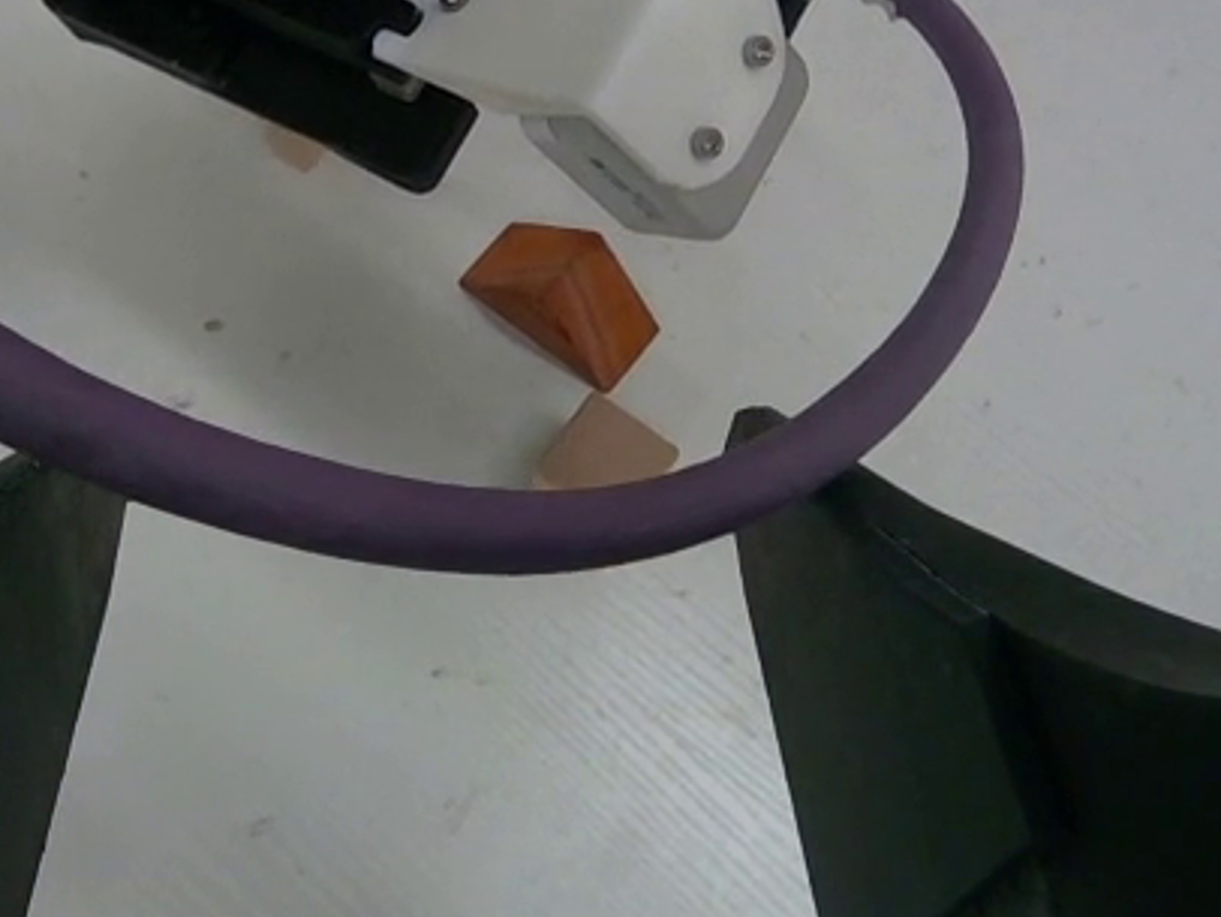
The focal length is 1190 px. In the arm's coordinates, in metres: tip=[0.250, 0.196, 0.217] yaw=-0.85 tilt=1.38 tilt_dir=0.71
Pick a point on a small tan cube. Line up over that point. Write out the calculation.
Small tan cube: at (602, 449)
Where the gripper would land: (409, 706)
Gap right in the image ≈ 0.053 m
Gap up in the image ≈ 0.063 m
Image right, in the arm's axes = (cos(yaw), sin(yaw)) = (cos(-0.85), sin(-0.85)) = (0.660, -0.751)
Image up, in the arm's axes = (-sin(yaw), cos(yaw)) = (0.751, 0.660)
Move = gap right · image right + gap up · image up = 0.053 · (0.660, -0.751) + 0.063 · (0.751, 0.660) = (0.082, 0.002) m
Target = tip + move = (0.250, 0.196) + (0.082, 0.002) = (0.332, 0.198) m
Length of the move = √(0.082² + 0.002²) = 0.082 m
Lined up to begin with (within 0.02 m)? 0.082 ≥ 0.02, so no
